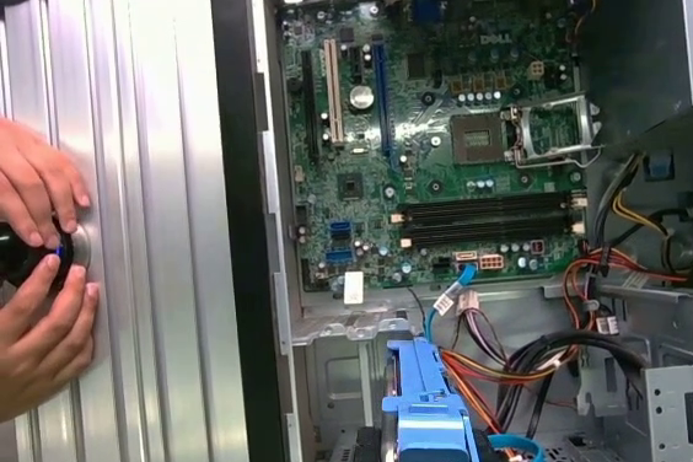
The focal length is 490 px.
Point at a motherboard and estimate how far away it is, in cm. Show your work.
Position in the image: (413, 188)
Endpoints: (426, 23), (444, 282)
Size in pixels = √((444 - 426)² + (282 - 23)²) = 260 px
Physical size ≈ 21.9 cm
Depth = focal length · physical size / size in pixels = 490 · 21.9 / 260 = 41.3 cm
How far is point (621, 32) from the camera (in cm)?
33.8
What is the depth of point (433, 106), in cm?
40.8
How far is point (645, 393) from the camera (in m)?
0.264
